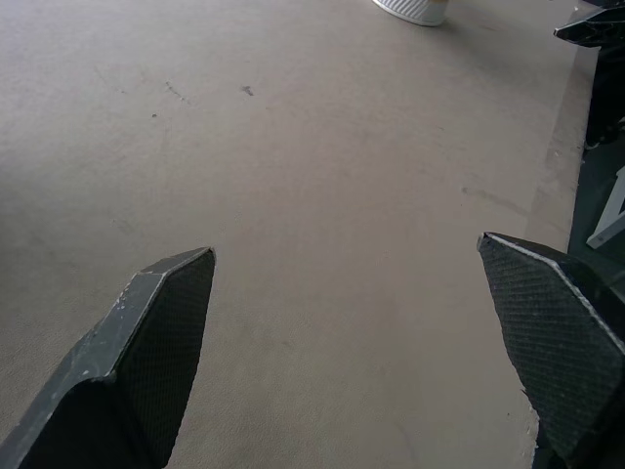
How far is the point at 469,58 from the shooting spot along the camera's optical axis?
0.301m

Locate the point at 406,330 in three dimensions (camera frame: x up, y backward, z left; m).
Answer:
(-0.032, -0.133, -0.032)

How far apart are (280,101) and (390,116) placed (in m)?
0.063

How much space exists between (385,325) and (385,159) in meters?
0.092

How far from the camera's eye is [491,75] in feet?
0.949

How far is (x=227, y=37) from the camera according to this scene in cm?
22.7

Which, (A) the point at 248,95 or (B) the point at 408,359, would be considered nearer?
(B) the point at 408,359

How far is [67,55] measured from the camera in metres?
0.180

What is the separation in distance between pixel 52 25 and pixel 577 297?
24.6cm

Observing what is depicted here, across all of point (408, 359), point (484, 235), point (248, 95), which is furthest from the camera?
point (248, 95)

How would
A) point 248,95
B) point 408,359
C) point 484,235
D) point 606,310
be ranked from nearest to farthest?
point 606,310 < point 484,235 < point 408,359 < point 248,95

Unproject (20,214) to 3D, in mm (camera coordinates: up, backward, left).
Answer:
(7, -125, 96)

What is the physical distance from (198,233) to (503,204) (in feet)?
0.484

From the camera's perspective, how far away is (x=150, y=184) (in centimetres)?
14.6

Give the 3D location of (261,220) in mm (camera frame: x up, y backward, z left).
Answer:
(6, -148, 20)

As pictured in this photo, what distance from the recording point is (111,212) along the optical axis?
0.134m

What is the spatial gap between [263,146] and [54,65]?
0.334 feet

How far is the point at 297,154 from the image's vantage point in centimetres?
17.8

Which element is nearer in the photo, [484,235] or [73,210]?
[484,235]

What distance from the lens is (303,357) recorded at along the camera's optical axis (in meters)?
0.119

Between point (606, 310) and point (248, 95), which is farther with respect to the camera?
point (248, 95)

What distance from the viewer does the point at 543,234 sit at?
185mm

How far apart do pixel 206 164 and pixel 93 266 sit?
61 millimetres
